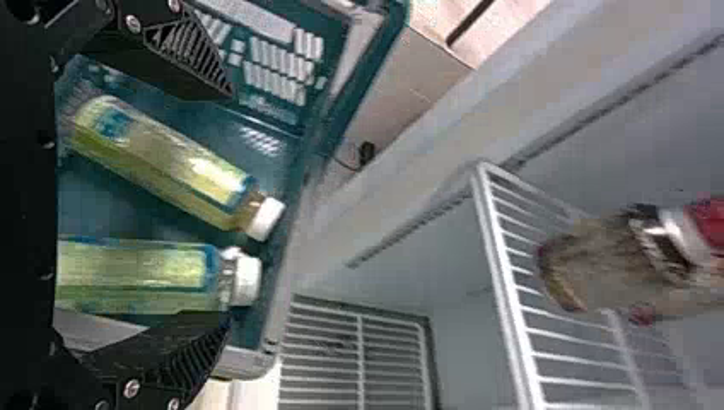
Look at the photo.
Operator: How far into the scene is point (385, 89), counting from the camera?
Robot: Around 122.9 centimeters.
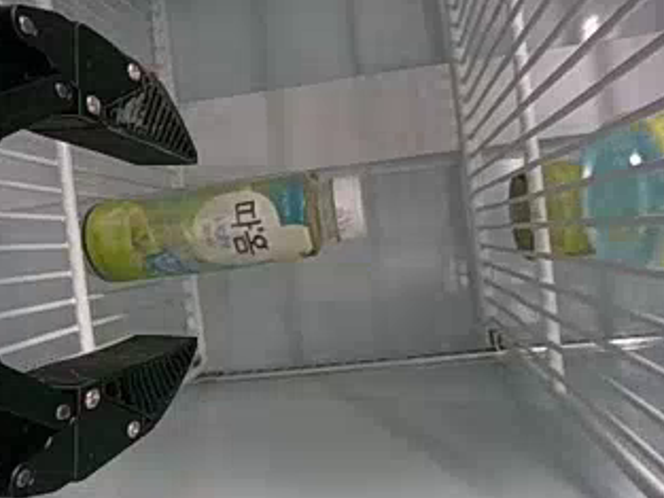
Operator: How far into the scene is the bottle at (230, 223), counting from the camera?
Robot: Around 28.2 centimeters.
